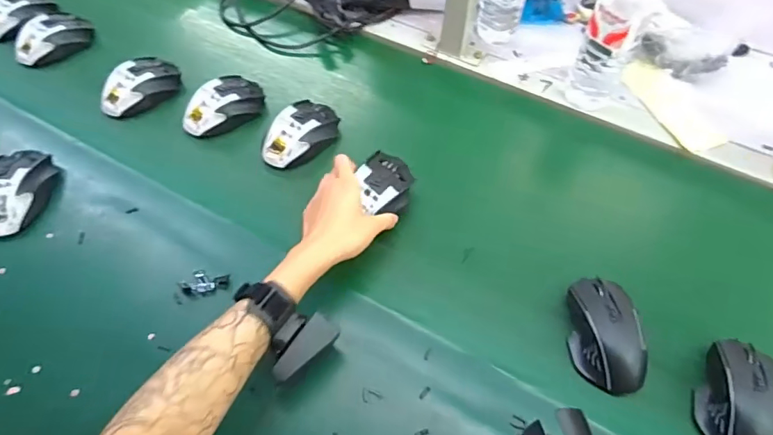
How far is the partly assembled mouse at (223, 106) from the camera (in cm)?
68.0
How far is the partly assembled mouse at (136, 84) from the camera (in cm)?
69.8
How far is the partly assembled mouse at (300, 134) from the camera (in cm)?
64.7
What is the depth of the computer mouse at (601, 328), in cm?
50.0
